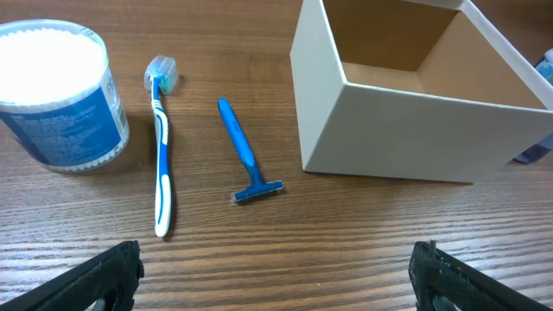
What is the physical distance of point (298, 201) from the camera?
0.788 feet

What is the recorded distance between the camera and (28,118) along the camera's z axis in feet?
0.544

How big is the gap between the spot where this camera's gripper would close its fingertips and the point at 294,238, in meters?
0.129

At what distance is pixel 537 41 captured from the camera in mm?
540

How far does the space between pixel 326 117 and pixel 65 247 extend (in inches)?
7.97

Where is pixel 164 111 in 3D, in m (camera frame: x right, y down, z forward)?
(-0.110, -0.044, 0.273)

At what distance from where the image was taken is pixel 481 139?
23.9 cm

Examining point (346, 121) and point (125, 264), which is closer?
point (125, 264)

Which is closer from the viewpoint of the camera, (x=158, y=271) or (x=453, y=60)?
(x=158, y=271)

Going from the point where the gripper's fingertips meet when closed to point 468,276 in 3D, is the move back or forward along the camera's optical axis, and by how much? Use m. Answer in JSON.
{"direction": "back", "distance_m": 0.027}

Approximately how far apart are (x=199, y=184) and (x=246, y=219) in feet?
0.163

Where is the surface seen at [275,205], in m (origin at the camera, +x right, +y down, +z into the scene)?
(-0.002, 0.041, 0.235)

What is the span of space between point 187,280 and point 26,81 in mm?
158

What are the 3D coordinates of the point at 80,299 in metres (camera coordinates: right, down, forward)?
(-0.048, 0.035, 0.068)

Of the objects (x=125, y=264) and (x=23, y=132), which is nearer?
(x=125, y=264)

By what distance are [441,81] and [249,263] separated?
314mm

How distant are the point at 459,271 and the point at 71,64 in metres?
0.230

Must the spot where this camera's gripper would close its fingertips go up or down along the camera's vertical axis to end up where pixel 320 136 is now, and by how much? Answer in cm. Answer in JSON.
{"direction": "up", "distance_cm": 4.9}

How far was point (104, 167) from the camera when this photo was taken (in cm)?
22.7

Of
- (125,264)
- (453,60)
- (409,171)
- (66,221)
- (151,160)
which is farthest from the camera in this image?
(453,60)

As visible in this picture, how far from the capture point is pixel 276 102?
0.308 metres

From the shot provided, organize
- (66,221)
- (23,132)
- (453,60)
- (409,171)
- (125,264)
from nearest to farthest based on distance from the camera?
(125,264)
(23,132)
(66,221)
(409,171)
(453,60)

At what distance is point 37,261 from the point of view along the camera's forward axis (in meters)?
0.180

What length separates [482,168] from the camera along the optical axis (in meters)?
0.270

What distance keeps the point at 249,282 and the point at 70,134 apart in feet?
0.519

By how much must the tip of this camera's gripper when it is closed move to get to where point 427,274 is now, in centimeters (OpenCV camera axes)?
(4.7, 0.2, -1.0)

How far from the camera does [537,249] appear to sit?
10.07 inches
